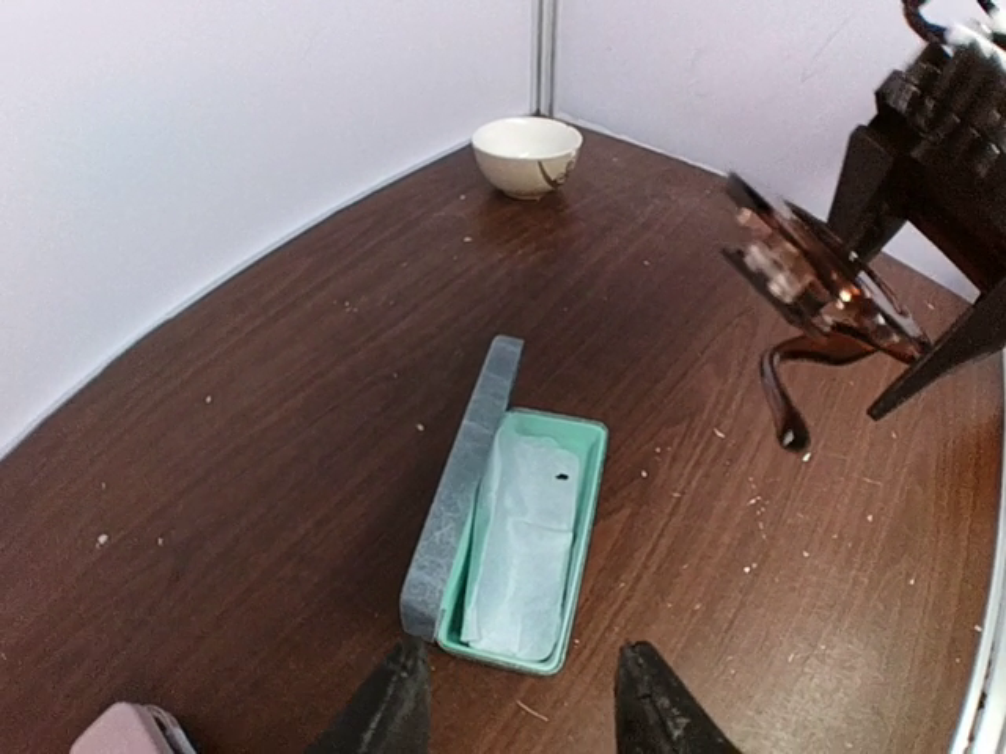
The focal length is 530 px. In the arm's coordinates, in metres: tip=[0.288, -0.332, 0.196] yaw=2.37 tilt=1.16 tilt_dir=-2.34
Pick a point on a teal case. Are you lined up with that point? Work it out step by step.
Teal case: pixel (582, 435)
Where the gripper would land, going straight down: (524, 741)
Gap right in the image ≈ 0.036 m
Gap up in the image ≈ 0.183 m
Image right, in the arm's axes = (cos(yaw), sin(yaw)) = (cos(2.37), sin(2.37)) = (-0.717, 0.697)
Image up, in the arm's axes = (-sin(yaw), cos(yaw)) = (-0.697, -0.717)
Move = gap right · image right + gap up · image up = 0.036 · (-0.717, 0.697) + 0.183 · (-0.697, -0.717) = (-0.153, -0.106) m
Target = tip + move = (0.288, -0.332) + (-0.153, -0.106) = (0.135, -0.438) m
Distance to move = √((-0.153)² + (-0.106)²) = 0.186 m
Lined up (within 0.02 m)? 0.186 ≥ 0.02, so no
